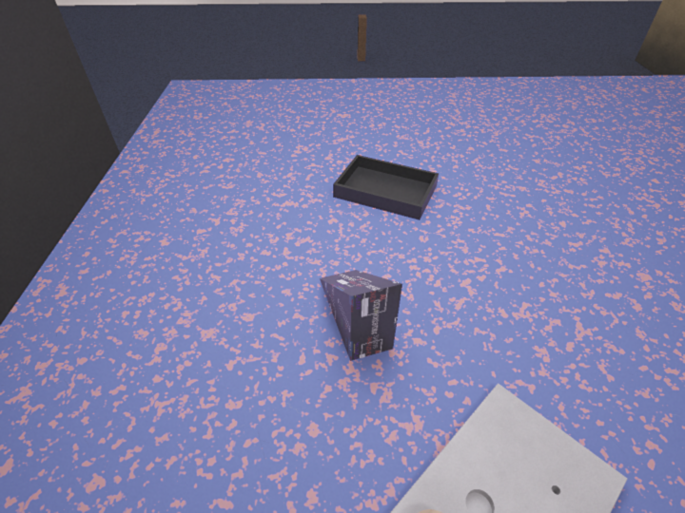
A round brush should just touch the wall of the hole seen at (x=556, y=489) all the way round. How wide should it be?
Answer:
6mm
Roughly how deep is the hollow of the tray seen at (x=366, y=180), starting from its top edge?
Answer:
17mm
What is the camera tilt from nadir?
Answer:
46 degrees
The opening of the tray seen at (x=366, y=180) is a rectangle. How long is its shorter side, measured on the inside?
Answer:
72mm
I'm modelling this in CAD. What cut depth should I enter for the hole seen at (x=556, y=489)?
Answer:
8mm
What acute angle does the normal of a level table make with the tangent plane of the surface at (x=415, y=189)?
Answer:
90 degrees
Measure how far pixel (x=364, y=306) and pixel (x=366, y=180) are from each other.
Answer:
286mm
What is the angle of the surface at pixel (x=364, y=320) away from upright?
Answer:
0 degrees
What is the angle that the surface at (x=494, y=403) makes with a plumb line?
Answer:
90 degrees
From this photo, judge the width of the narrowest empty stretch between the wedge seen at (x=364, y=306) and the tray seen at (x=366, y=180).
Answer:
110mm
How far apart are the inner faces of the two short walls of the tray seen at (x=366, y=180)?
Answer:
110mm
